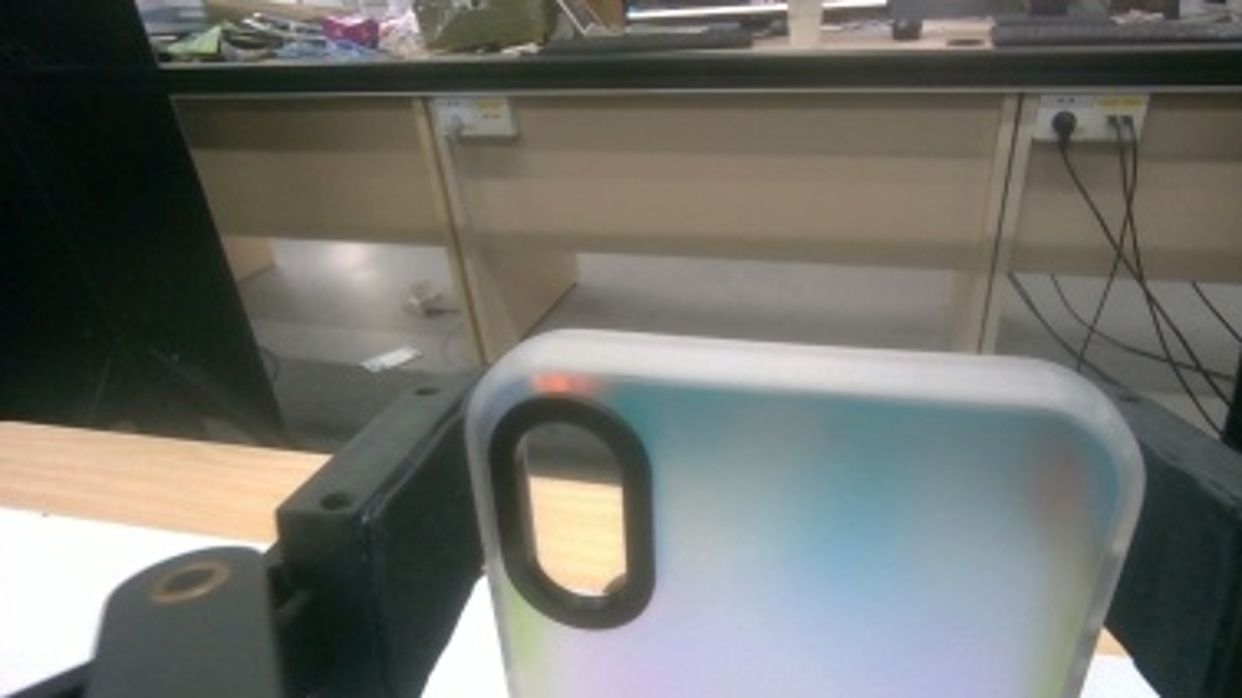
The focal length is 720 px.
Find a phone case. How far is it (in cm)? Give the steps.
Pixel: (808, 558)
Endpoints: (482, 541), (1128, 541)
Size in the image = 1128 - 482 = 646 px
Physical size ~ 6.5 cm
Distance = focal length * physical size / size in the image = 720 * 6.5 / 646 = 7.2 cm
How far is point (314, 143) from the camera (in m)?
1.607
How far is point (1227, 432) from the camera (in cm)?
114.7
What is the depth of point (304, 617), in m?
0.067
